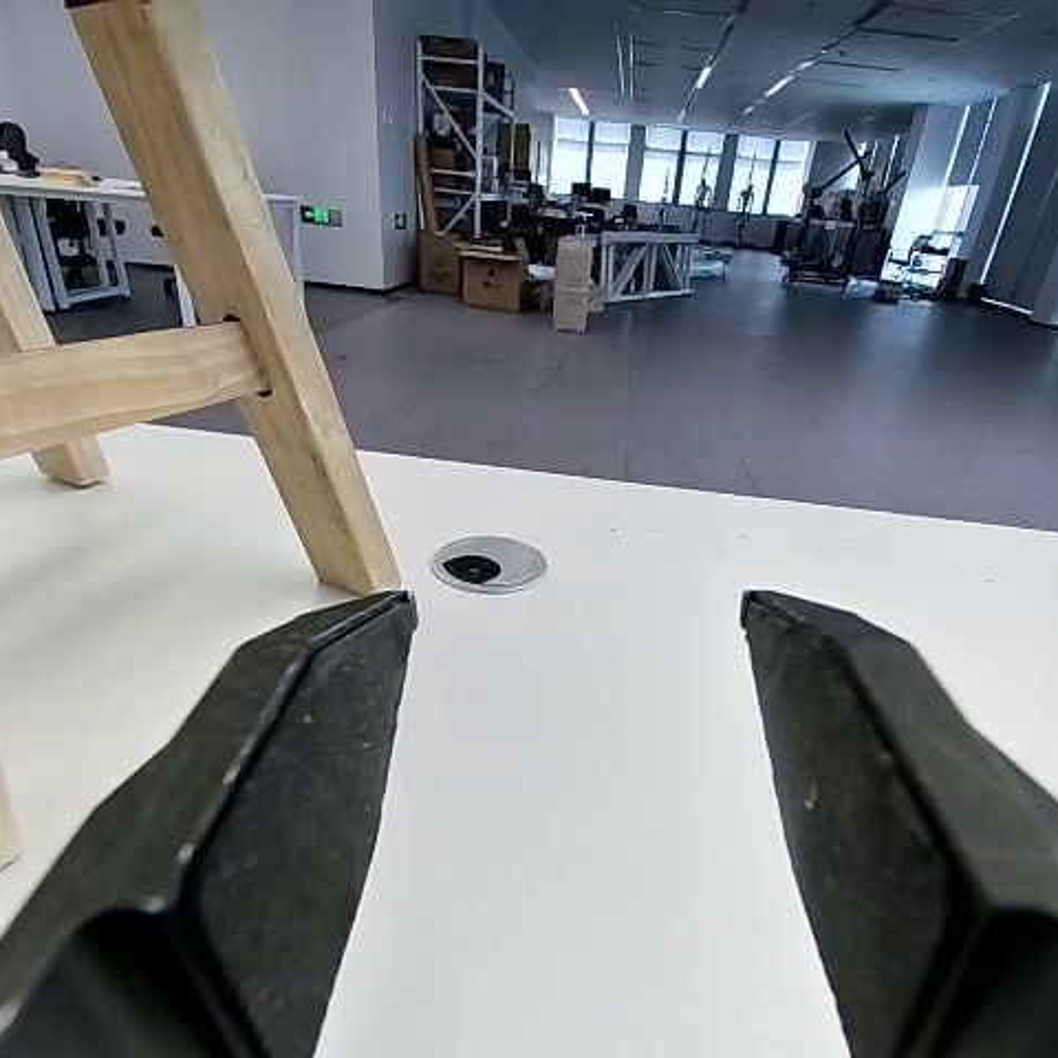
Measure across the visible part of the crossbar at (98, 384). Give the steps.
Real size ≈ 2.5 cm
Endpoints: (89, 342), (109, 430)
Apparent size = √((109 − 89)² + (430 − 342)²) = 90 px
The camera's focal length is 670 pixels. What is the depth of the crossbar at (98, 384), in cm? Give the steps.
Distance = focal length × real size ÷ apparent size = 670 × 2.5 ÷ 90 = 18.6 cm
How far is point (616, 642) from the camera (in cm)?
29.2
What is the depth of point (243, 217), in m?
0.22
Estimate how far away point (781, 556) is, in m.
0.37
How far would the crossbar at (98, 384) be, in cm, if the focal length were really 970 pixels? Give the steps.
Distance = focal length × real size ÷ apparent size = 970 × 2.5 ÷ 90 = 26.9 cm
